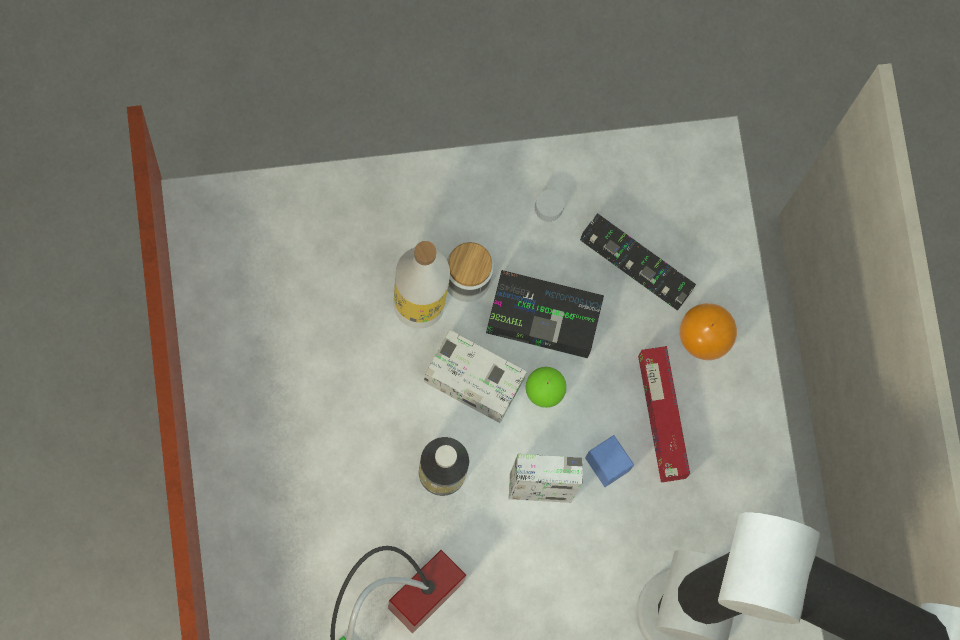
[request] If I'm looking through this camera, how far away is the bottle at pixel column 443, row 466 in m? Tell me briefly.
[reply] Close to 3.24m.
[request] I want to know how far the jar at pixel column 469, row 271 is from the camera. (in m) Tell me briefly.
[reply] That's 3.34m.
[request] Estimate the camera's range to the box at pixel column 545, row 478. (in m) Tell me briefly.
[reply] 3.21m.
